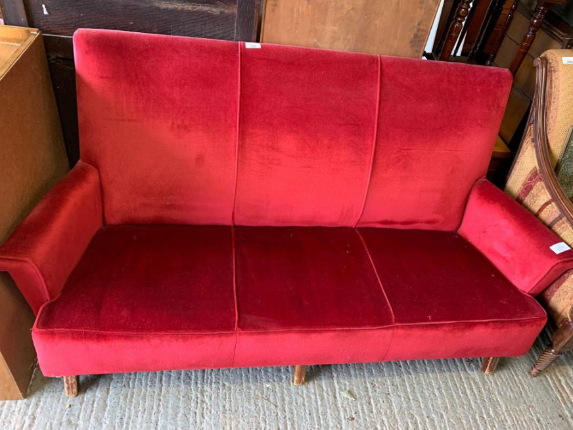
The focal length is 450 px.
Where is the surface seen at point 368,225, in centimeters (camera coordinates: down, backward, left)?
(4, -175, -32)

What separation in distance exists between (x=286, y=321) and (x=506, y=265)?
0.83 meters

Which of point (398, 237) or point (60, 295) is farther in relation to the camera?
point (398, 237)

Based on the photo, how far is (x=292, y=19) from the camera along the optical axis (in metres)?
1.58

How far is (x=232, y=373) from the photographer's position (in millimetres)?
1554

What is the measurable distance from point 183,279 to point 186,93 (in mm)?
596

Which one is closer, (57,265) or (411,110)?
(57,265)

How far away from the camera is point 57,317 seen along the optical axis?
3.94 ft

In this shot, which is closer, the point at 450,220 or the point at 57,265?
the point at 57,265

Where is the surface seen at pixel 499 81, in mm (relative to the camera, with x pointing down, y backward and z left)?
(-493, -1643, -787)

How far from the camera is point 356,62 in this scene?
154cm

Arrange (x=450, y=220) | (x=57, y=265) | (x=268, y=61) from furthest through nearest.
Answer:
1. (x=450, y=220)
2. (x=268, y=61)
3. (x=57, y=265)

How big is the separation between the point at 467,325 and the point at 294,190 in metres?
0.73

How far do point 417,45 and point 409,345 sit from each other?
1100 millimetres

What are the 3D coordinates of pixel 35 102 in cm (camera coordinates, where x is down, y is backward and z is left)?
(-37, -145, 81)

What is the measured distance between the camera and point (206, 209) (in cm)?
160

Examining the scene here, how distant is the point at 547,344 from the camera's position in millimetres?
1814

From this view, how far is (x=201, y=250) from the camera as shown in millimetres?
1490

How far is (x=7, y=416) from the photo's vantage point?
1348 mm

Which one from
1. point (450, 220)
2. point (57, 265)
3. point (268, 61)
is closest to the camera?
point (57, 265)

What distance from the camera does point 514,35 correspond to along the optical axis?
2.36 metres

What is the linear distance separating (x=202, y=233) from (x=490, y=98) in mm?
1162

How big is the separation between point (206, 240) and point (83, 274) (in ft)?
1.30
